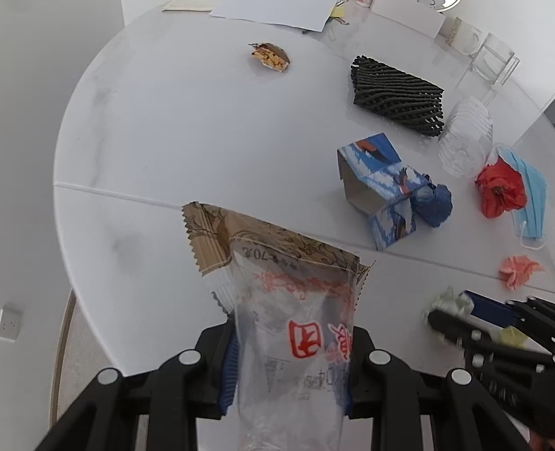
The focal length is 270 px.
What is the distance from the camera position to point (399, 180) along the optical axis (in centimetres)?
19.1

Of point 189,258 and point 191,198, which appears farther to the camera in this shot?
point 191,198

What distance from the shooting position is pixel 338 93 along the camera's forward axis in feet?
0.98

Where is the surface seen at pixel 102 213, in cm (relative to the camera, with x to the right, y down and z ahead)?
(-14.4, -1.2, 19.3)

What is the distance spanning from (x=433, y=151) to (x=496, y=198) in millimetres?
93

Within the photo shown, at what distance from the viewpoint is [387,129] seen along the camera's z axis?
0.28 metres

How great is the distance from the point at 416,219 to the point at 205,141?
204 millimetres

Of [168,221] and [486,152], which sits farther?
[486,152]

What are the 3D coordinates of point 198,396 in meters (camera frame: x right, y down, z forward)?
(-0.023, 0.048, 0.065)

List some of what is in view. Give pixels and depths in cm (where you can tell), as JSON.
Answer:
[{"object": "round white table", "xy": [164, 131], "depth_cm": 23.8}, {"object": "clear plastic snack wrapper", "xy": [288, 309]}]

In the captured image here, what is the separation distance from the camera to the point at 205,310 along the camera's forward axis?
172 mm

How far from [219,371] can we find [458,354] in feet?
0.69

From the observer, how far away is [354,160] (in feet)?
0.66

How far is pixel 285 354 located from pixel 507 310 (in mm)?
186

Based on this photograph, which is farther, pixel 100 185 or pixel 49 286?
pixel 49 286

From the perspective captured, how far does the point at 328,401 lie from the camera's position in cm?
7.4

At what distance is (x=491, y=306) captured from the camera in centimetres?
16.2

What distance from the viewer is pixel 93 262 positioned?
17.4cm
